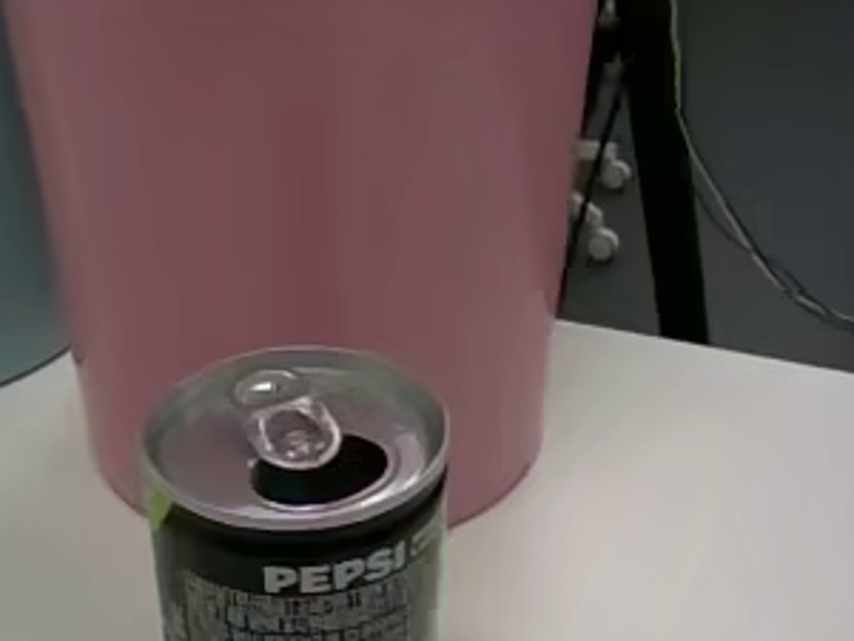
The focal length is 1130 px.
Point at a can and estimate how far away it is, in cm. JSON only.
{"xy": [300, 539], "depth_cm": 16.9}
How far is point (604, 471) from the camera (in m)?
0.347
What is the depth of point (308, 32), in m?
0.231
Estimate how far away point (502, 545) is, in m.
0.320
